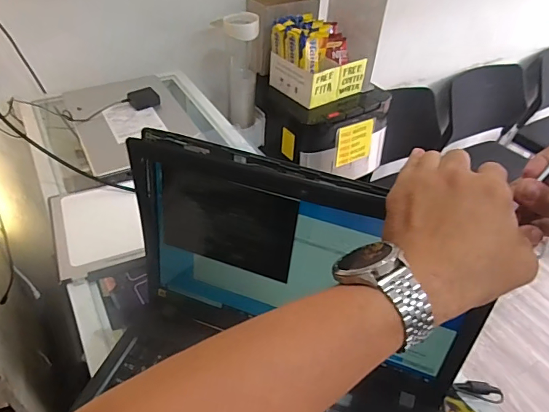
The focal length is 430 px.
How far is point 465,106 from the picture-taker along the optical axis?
1874 millimetres

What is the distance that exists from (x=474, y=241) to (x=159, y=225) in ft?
1.141

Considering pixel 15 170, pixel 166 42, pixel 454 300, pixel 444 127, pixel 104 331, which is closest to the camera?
pixel 454 300

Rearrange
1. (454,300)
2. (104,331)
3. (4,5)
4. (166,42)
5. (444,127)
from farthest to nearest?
(444,127), (166,42), (4,5), (104,331), (454,300)

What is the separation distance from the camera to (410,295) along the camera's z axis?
10.19 inches

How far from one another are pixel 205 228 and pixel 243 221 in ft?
0.234

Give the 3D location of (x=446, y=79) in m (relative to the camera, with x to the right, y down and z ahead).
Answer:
(0.725, -0.534, 1.821)

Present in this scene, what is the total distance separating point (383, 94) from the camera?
1.216 m

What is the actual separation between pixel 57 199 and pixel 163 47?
66.0cm

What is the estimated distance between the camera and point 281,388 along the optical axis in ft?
0.720

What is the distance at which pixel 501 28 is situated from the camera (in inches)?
76.12

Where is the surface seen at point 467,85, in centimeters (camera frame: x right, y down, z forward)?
(83.0, -51.6, 186.1)

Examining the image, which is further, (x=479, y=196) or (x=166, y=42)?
(x=166, y=42)

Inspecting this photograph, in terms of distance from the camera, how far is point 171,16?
1202 millimetres

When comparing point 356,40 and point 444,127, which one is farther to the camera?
point 444,127

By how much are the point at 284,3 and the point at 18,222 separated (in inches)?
36.95

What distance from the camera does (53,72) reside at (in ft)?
3.397

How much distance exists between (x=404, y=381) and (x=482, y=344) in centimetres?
144.6

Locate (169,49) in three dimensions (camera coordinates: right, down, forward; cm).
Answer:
(-29.9, -44.7, 122.1)

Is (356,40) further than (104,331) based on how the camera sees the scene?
Yes

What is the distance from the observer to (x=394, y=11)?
158.0 cm

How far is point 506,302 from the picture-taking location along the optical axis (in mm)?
1878

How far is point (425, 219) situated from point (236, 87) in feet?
2.918
